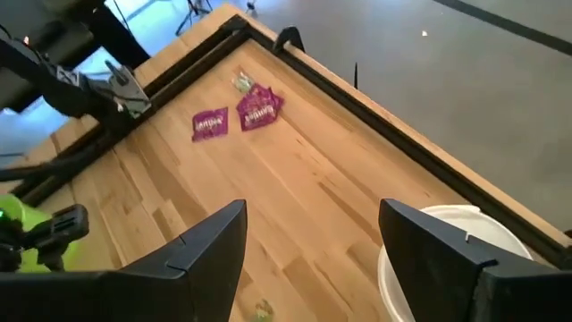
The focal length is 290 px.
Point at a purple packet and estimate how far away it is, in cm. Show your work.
Pixel: (211, 120)
Edges: (193, 127), (227, 121)
Apparent size = √((227 − 193)² + (127 − 121)²) = 35 px
True size ≈ 7.7 cm
Depth = focal length × true size / apparent size = 290 × 7.7 / 35 = 63.8 cm
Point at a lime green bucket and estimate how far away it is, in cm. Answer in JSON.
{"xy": [19, 210], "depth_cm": 48.7}
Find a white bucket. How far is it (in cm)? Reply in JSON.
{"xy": [463, 216], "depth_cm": 31.6}
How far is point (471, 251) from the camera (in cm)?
6.6
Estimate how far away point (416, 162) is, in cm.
46.6
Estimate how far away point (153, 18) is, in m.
2.39
